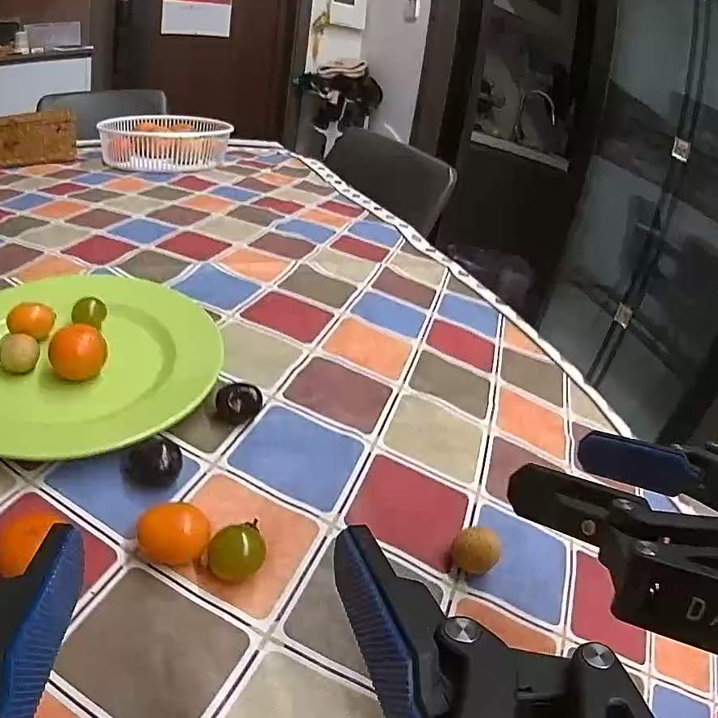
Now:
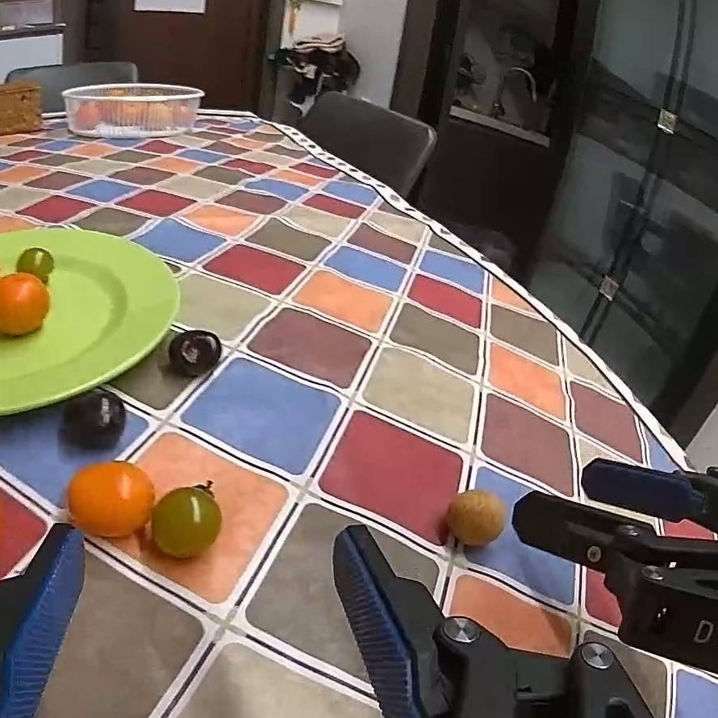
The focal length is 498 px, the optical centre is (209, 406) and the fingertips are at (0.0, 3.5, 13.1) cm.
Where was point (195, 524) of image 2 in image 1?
[244, 556]
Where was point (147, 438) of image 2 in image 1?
[199, 479]
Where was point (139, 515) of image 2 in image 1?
[197, 547]
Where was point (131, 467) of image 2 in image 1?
[190, 507]
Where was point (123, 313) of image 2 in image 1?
[172, 363]
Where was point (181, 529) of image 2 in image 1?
[232, 558]
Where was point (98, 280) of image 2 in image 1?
[146, 327]
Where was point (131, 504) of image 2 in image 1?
[192, 538]
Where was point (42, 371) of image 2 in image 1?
[104, 417]
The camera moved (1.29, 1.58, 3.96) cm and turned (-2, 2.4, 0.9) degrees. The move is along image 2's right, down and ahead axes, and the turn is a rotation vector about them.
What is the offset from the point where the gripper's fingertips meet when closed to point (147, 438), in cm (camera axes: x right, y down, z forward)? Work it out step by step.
Match in image 1: (199, 479)
Lens distortion: small
Corrected for the turn = (199, 479) rotated by (2, -2.4, -0.9) degrees = (179, 462)
Disparity in x = 179 - 147 = 32 px
Pixels from centre = 179 - 209 = -30 px
Depth = (focal length · move right - pixels from centre · move ahead) / disparity = (498 · 1.29 - (-30) · 3.96) / 32 = (642.42 - (-118.8)) / 32 = 761.22 / 32 = 23.8 cm
Right of the camera = (x - centre x) · depth / focal length = (147 - 209) · 23.8 / 498 = -3.0 cm
Down from the camera = (y - centre y) · depth / focal length = (438 - 406) · 23.8 / 498 = 1.5 cm
From the fingertips = (right, down, depth) - fingertips = (-3.0, 1.5, 23.8) - (0.0, 3.5, 13.1) = (-3.0, -2.0, 10.7) cm
Would the fingertips close on that exact spot? no
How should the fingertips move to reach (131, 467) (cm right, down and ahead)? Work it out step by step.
Match in image 1: (190, 507)
Lens distortion: small
Corrected for the turn = (190, 507) rotated by (2, -2.4, -0.9) degrees = (171, 490)
Disparity in x = 171 - 131 = 40 px
Pixels from centre = 171 - 209 = -38 px
Depth = (focal length · move right - pixels from centre · move ahead) / disparity = (498 · 1.29 - (-38) · 3.96) / 40 = (642.42 - (-150.48)) / 40 = 792.9 / 40 = 19.8 cm
Right of the camera = (x - centre x) · depth / focal length = (131 - 209) · 19.8 / 498 = -3.1 cm
Down from the camera = (y - centre y) · depth / focal length = (467 - 406) · 19.8 / 498 = 2.4 cm
From the fingertips = (right, down, depth) - fingertips = (-3.1, 2.4, 19.8) - (0.0, 3.5, 13.1) = (-3.1, -1.1, 6.7) cm
Would the fingertips close on that exact spot? no
